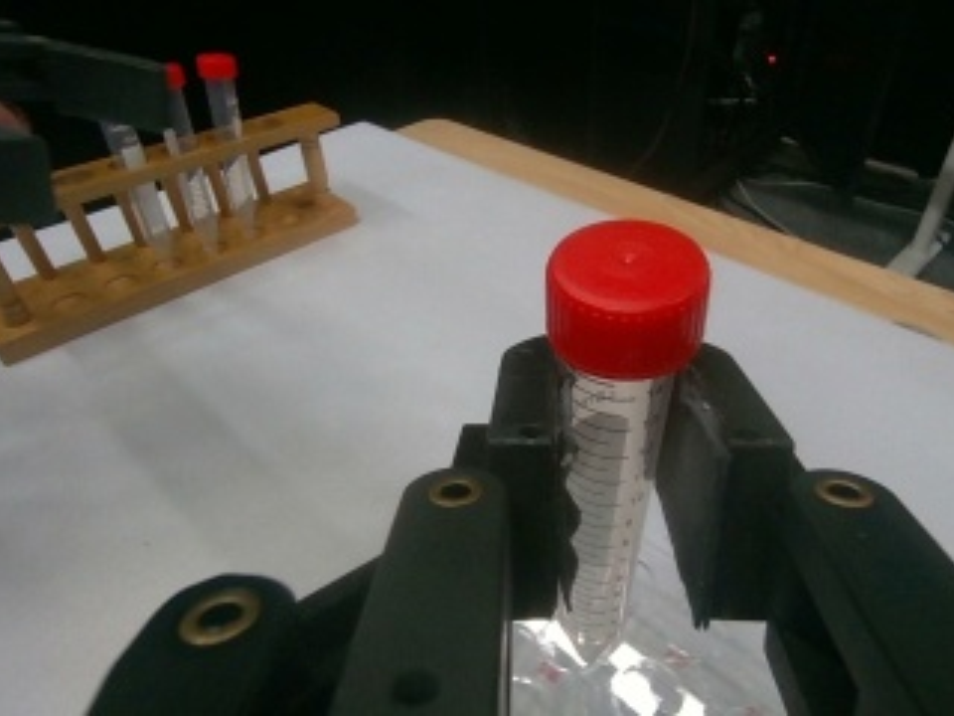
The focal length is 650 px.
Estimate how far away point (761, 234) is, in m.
0.53
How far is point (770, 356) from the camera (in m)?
0.37
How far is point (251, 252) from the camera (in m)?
0.45
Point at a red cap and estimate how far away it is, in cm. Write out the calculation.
Location: (630, 272)
Opposite edges: (547, 299), (705, 299)
Apparent span = 705 - 547 = 158 px
Physical span ~ 1.7 cm
Depth = focal length * physical span / apparent span = 650 * 1.7 / 158 = 7.0 cm
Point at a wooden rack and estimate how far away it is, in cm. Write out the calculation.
Location: (37, 311)
Opposite edges: (135, 169), (184, 291)
Apparent span = sqrt((184 - 135)**2 + (291 - 169)**2) = 131 px
Physical span ~ 7.9 cm
Depth = focal length * physical span / apparent span = 650 * 7.9 / 131 = 39.2 cm
